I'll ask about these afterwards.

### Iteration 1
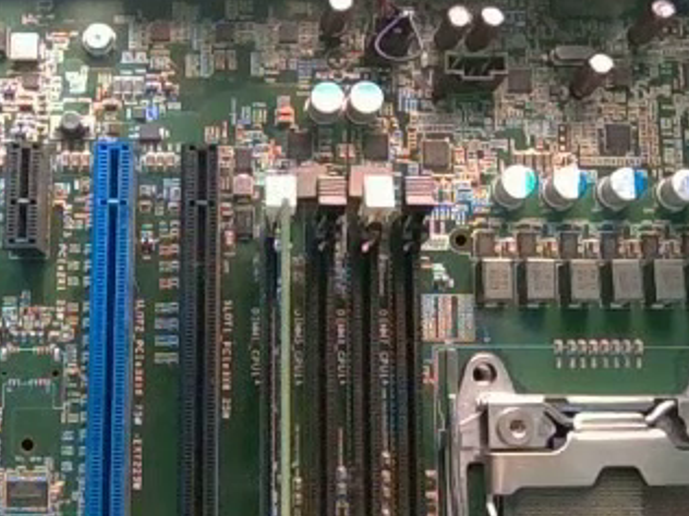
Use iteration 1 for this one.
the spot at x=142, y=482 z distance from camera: 7.6 inches.

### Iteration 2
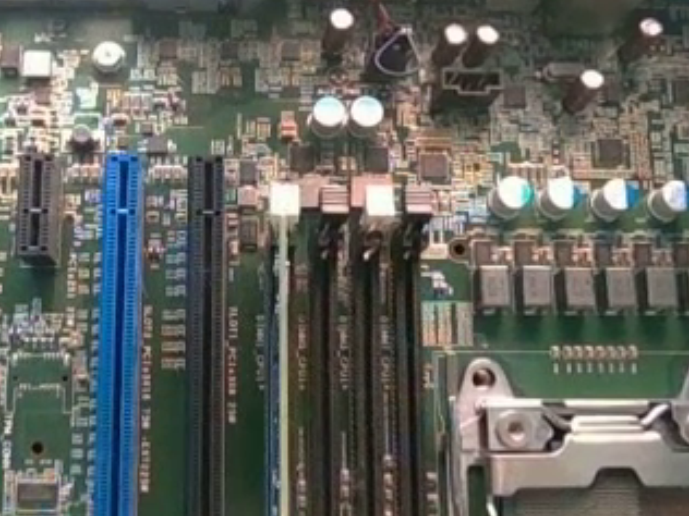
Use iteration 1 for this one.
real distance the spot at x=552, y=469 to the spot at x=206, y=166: 4.2 inches.
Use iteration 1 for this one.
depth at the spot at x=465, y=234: 8.5 inches.
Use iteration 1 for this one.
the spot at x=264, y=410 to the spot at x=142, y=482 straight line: 1.3 inches.
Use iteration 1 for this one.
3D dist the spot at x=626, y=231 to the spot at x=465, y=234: 1.6 inches.
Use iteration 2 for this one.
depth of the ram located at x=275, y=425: 7.9 inches.
